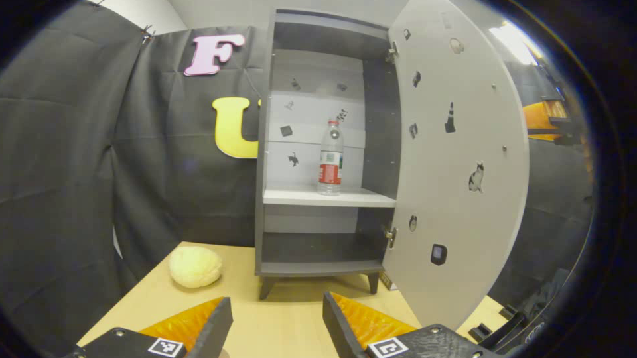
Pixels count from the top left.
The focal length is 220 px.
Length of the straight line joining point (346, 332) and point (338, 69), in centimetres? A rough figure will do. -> 93 centimetres
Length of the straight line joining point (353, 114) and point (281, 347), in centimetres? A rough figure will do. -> 89 centimetres
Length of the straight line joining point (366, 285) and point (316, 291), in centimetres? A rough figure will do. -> 18 centimetres
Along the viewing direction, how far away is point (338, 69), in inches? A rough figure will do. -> 31 inches
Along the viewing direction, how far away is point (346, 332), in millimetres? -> 86 millimetres
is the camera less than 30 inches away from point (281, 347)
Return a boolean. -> True
